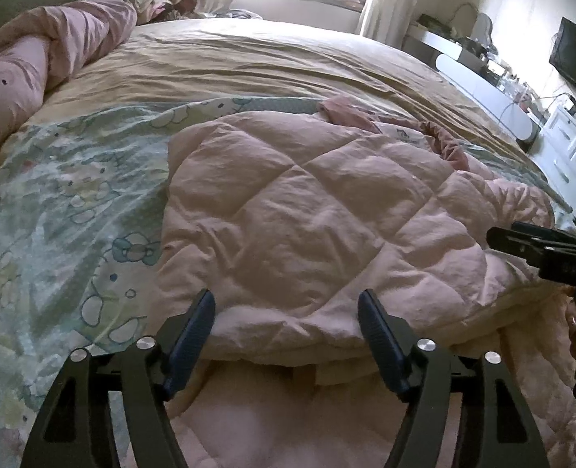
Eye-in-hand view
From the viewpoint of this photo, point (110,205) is 0.20 m away.
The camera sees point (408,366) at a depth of 0.06 m.
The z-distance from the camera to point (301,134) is 0.17 m.
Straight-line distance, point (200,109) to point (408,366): 0.34 m.
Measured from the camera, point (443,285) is 0.12 m away.
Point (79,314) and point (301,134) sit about 0.22 m from each other.
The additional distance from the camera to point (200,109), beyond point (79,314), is 0.15 m.
